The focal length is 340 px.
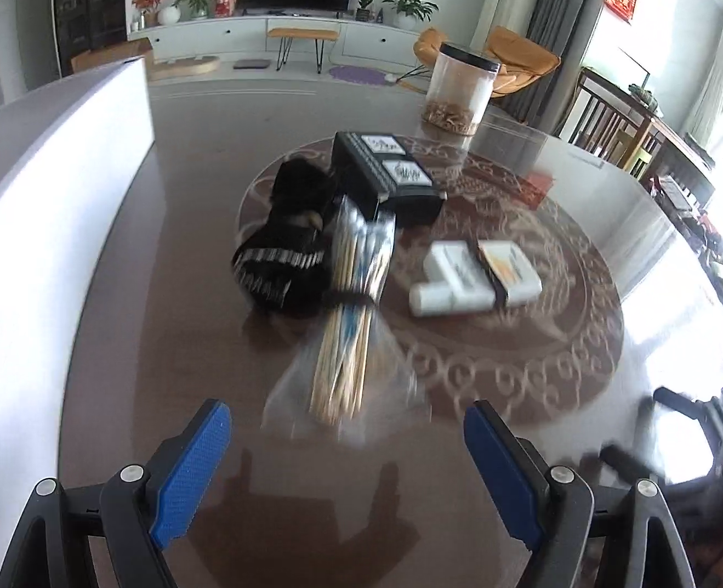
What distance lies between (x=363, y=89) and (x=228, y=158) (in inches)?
11.53

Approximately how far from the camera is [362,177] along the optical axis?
23.2cm

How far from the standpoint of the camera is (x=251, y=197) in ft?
0.795

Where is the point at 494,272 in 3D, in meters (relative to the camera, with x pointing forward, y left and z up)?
(0.211, -0.087, 0.015)

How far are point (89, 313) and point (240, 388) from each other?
0.366ft

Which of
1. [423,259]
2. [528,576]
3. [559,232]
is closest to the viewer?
[528,576]

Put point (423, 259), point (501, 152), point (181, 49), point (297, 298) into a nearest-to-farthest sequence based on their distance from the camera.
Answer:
point (297, 298) < point (423, 259) < point (501, 152) < point (181, 49)

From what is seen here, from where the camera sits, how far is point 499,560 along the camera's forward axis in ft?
0.389

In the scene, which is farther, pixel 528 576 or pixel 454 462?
pixel 454 462

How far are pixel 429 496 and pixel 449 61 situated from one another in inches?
18.37

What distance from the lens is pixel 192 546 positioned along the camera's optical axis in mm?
102

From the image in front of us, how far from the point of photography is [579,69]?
161.0 centimetres

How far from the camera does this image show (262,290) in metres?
0.165

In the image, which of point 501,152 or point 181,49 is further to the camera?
point 181,49

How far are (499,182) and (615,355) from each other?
0.702 feet

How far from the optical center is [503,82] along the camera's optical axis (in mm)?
1479

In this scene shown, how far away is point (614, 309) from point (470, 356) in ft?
0.605

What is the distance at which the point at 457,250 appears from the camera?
0.710 feet

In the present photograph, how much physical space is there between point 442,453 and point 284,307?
0.110 metres

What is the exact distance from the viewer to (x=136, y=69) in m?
0.199

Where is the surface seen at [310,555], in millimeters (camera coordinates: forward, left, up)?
(111, 20, -110)

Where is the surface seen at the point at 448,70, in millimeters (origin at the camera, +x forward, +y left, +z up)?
(372, -119, 298)

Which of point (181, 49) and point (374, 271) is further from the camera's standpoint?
point (181, 49)
